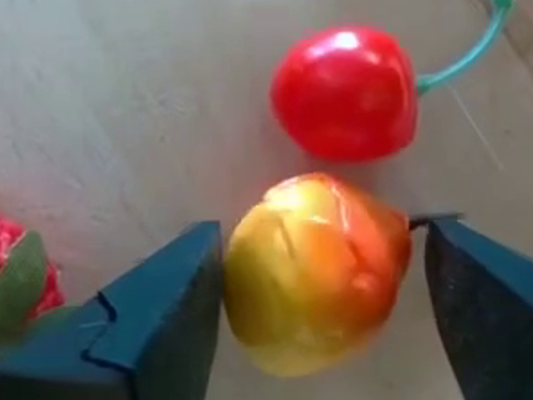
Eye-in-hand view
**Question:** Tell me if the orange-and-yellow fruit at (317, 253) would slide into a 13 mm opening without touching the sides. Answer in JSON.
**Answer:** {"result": false}

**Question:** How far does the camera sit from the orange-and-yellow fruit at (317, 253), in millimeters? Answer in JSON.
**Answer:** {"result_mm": 90}

